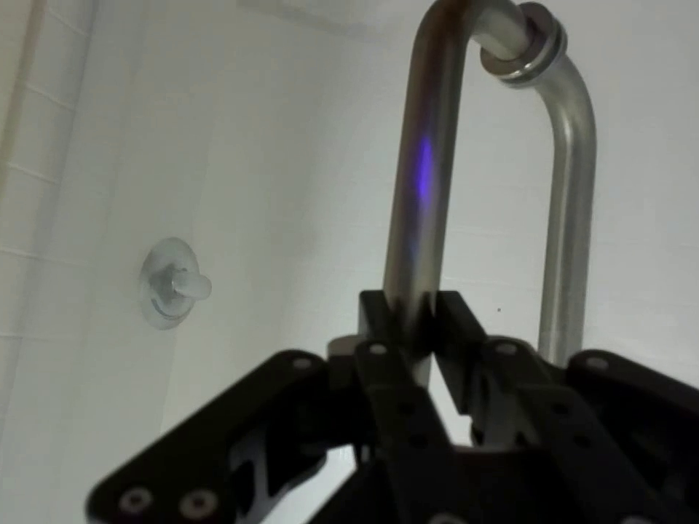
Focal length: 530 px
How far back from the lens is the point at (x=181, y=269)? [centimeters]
~97.4 cm
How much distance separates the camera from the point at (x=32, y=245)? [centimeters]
~70.8 cm
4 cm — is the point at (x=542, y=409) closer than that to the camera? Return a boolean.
false
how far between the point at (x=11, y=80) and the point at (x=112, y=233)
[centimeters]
~25.6 cm
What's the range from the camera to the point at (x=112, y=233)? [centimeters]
~82.5 cm
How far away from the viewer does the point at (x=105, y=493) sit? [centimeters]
~8.2 cm
